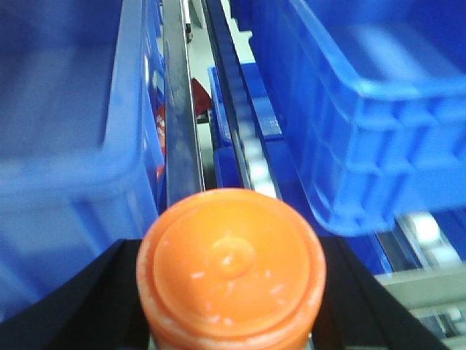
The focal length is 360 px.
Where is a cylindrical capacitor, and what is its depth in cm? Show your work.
Pixel: (231, 269)
Opposite edges: (136, 269), (326, 269)
Apparent size = 326 - 136 = 190 px
True size ≈ 4.4 cm
Depth = focal length · true size / apparent size = 360 · 4.4 / 190 = 8.3 cm
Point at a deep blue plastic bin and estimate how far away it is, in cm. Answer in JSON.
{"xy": [350, 125], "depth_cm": 27.1}
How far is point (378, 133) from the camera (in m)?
0.273
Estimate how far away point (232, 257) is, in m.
0.084
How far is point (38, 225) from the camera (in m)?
0.206
